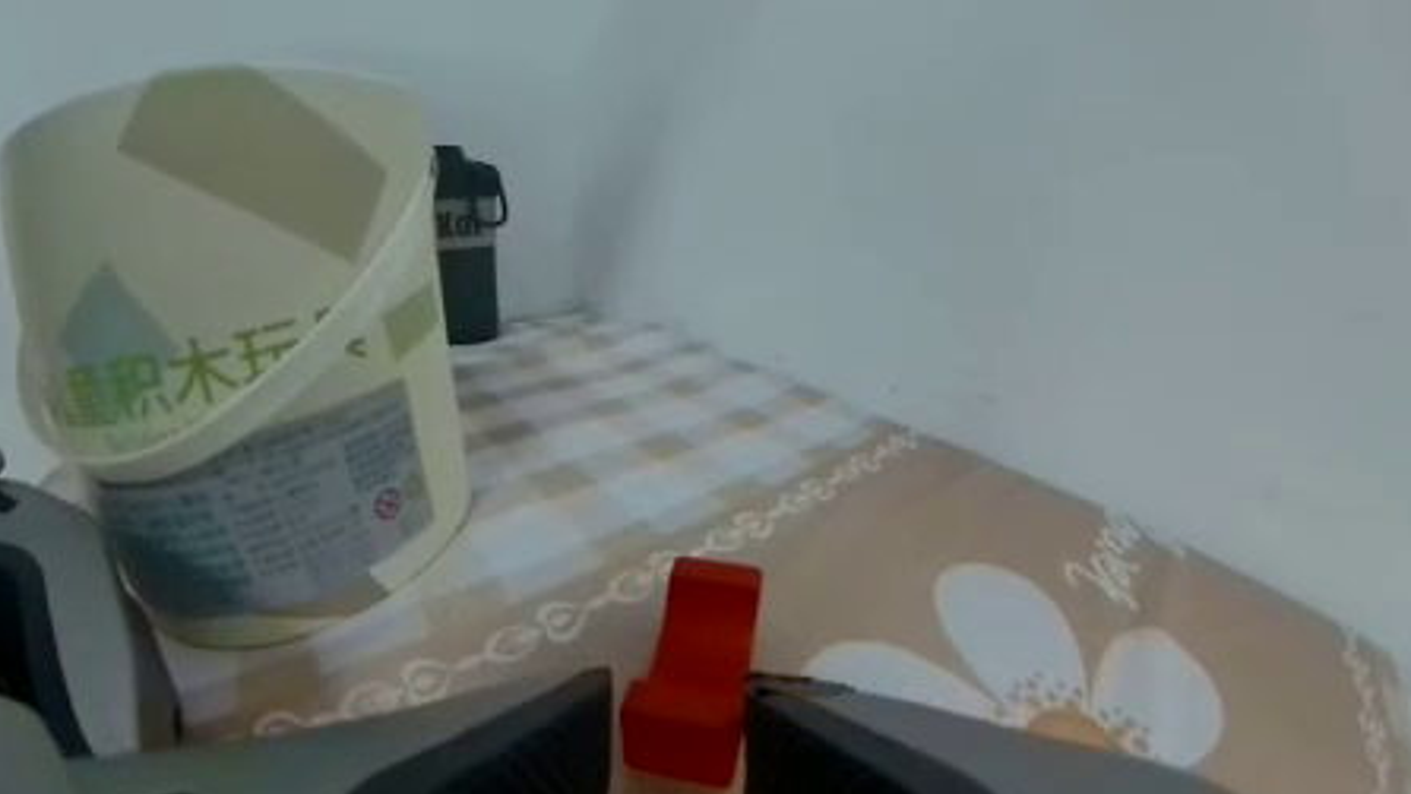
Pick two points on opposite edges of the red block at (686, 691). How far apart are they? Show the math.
Physical span ≈ 6.3 cm
Edges: (675, 779), (704, 562)
Span in pixels = sqrt((704 - 675)^2 + (779 - 562)^2) = 219 px
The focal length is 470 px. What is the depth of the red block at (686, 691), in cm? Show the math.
Depth = focal length * physical span / span in pixels = 470 * 6.3 / 219 = 13.5 cm
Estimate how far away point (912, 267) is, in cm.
31.2
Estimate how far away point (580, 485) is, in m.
0.25
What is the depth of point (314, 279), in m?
0.12
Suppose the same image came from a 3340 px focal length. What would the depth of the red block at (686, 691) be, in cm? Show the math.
Depth = focal length * physical span / span in pixels = 3340 * 6.3 / 219 = 96.1 cm
